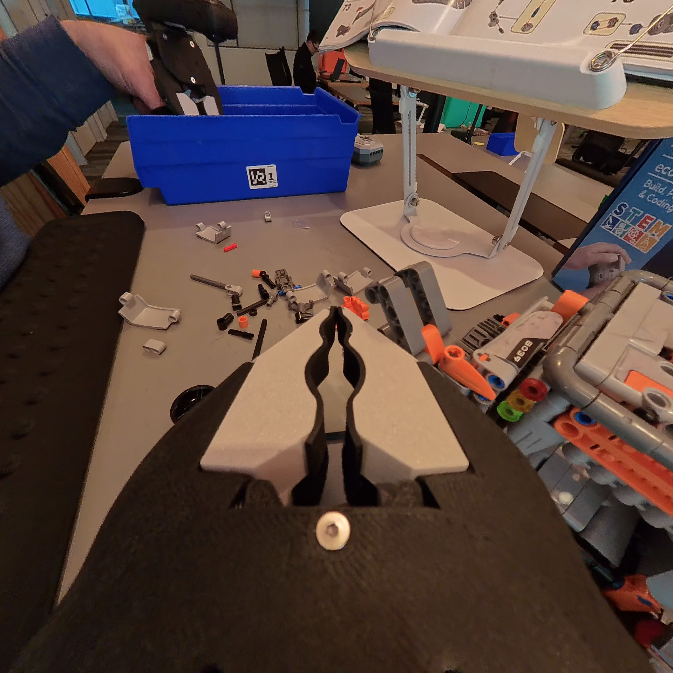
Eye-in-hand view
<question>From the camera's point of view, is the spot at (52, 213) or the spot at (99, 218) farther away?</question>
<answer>spot at (52, 213)</answer>
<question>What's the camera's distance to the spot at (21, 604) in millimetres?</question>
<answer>119</answer>
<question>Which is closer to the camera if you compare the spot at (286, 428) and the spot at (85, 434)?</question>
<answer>spot at (286, 428)</answer>
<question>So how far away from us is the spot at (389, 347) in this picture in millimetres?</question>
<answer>103</answer>
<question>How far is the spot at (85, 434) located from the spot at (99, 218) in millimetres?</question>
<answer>271</answer>
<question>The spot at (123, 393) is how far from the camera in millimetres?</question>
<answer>201</answer>
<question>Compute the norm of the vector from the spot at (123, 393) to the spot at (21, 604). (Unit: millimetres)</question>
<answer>111</answer>
